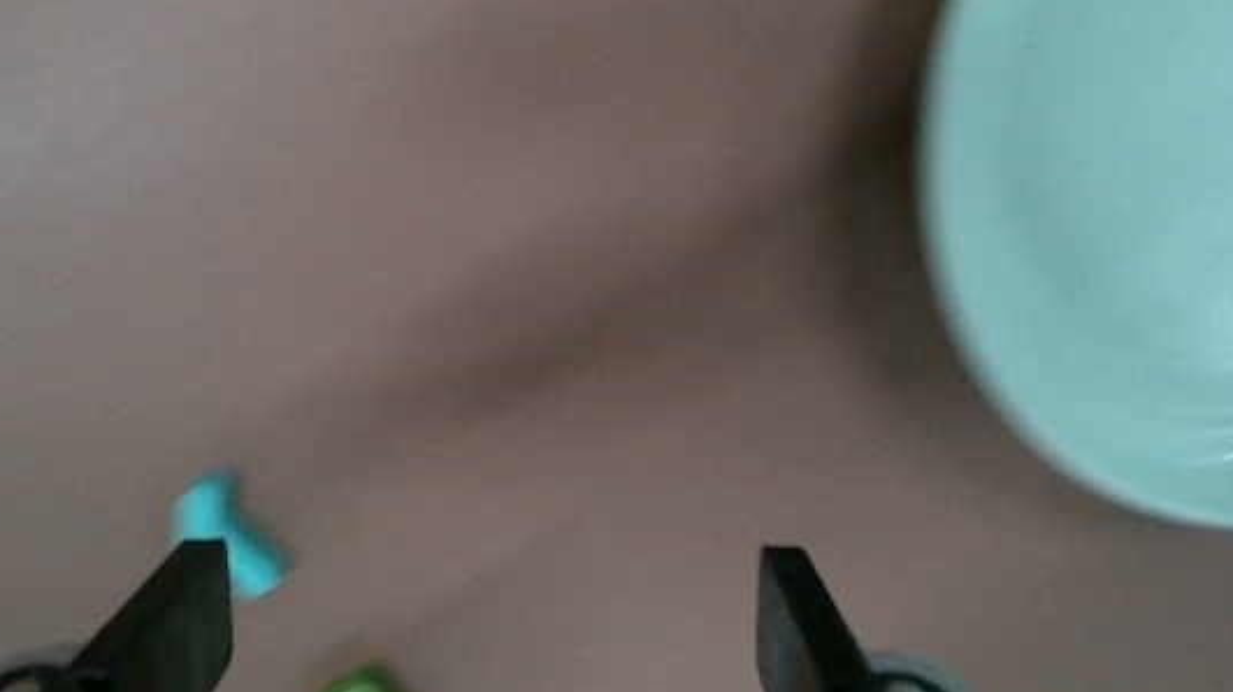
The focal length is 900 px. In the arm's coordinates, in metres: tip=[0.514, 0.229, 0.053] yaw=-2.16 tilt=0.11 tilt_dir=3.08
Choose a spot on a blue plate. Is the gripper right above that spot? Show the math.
Blue plate: pixel (1108, 135)
Spot straight below the gripper: (501, 429)
Gap right in the image ~ 0.145 m
Gap up in the image ~ 0.071 m
Image right, in the arm's axes = (cos(yaw), sin(yaw)) = (cos(-2.16), sin(-2.16)) = (-0.556, -0.831)
Image up, in the arm's axes = (-sin(yaw), cos(yaw)) = (0.831, -0.556)
Move = gap right * image right + gap up * image up = 0.145 * (-0.556, -0.831) + 0.071 * (0.831, -0.556) = (-0.022, -0.160) m
New position = tip + move = (0.514, 0.229) + (-0.022, -0.160) = (0.492, 0.069) m
Distance to move = sqrt((-0.022)**2 + (-0.160)**2) = 0.162 m
Lined up (within 0.02 m)? 0.162 >= 0.02, so no
